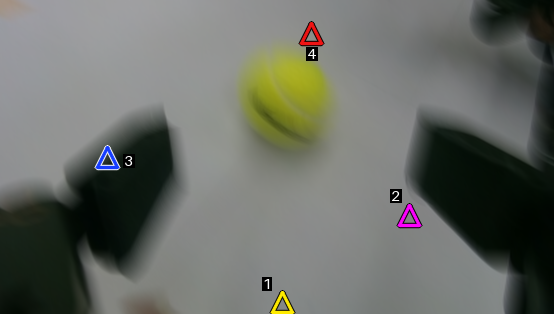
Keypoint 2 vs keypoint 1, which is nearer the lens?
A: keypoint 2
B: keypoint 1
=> B: keypoint 1
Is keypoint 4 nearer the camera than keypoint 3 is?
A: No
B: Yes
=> A: No
